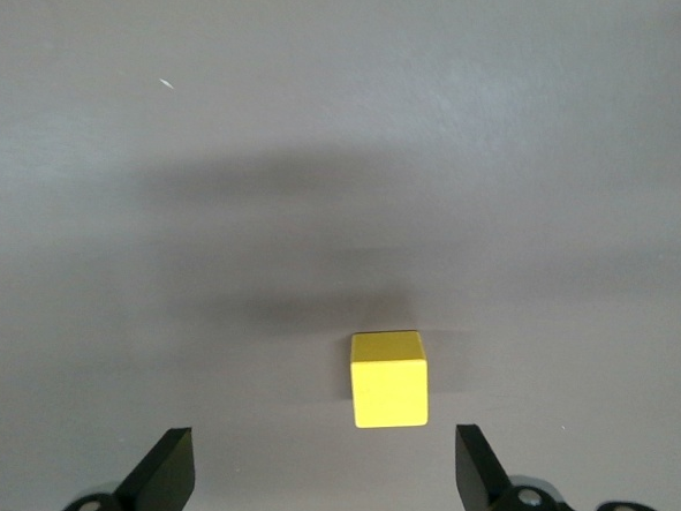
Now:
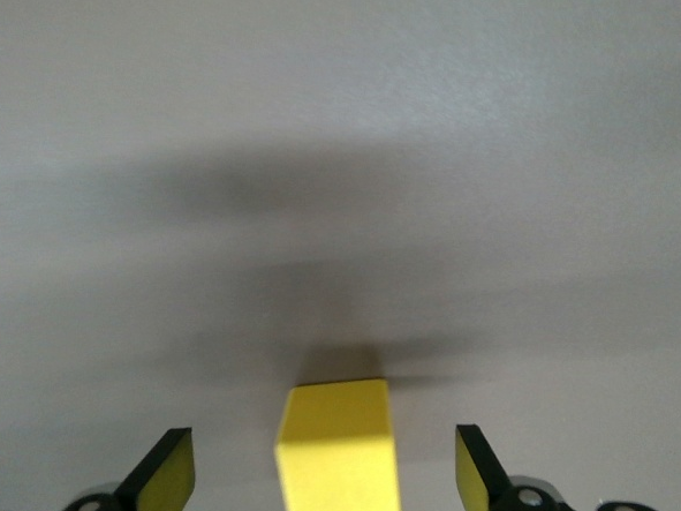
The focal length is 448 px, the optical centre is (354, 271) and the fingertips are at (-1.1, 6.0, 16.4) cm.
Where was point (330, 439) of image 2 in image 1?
[385, 361]
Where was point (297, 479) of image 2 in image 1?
[361, 387]
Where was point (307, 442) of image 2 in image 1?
[369, 362]
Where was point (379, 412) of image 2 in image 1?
[417, 348]
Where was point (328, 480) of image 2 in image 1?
[382, 388]
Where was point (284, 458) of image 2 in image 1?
[354, 372]
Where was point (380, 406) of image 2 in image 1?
[416, 345]
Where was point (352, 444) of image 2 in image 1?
[399, 364]
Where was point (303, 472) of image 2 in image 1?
[365, 382]
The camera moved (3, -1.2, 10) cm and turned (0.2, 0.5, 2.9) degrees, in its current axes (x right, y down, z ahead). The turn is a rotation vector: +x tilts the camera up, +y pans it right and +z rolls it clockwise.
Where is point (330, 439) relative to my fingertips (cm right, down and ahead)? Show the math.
In image 1: (385, 361)
Lens distortion: small
Corrected for the turn = (385, 361) rotated by (-0.2, -0.5, -2.9) degrees = (386, 361)
Disparity in y = 361 - 439 = -78 px
Pixels from centre = 361 - 271 = 90 px
Depth = (focal length * move down - pixels from centre * move ahead) / disparity = (448 * (-1.2) - 90 * 10) / (-78) = (-537.6 - 900) / (-78) = -1437.6 / (-78) = 18.4 cm
Right of the camera = (x - centre x) * depth / focal length = (330 - 354) * 18.4 / 448 = -1.0 cm
Down from the camera = (y - centre y) * depth / focal length = (439 - 271) * 18.4 / 448 = 6.9 cm
Offset = (right, down, depth) - fingertips = (-1.0, 6.9, 18.4) - (-1.1, 6.0, 16.4) = (0.1, 0.9, 2.0) cm
Between the fingers? no
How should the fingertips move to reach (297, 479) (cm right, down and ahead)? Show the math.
In image 1: (361, 387)
Lens distortion: small
Corrected for the turn = (361, 387) rotated by (-0.2, -0.5, -2.9) degrees = (363, 388)
Disparity in y = 388 - 479 = -91 px
Pixels from centre = 388 - 271 = 117 px
Depth = (focal length * move down - pixels from centre * move ahead) / disparity = (448 * (-1.2) - 117 * 10) / (-91) = (-537.6 - 1170) / (-91) = -1707.6 / (-91) = 18.8 cm
Right of the camera = (x - centre x) * depth / focal length = (297 - 354) * 18.8 / 448 = -2.4 cm
Down from the camera = (y - centre y) * depth / focal length = (479 - 271) * 18.8 / 448 = 8.7 cm
Offset = (right, down, depth) - fingertips = (-2.4, 8.7, 18.8) - (-1.1, 6.0, 16.4) = (-1.3, 2.7, 2.4) cm
Between the fingers? no
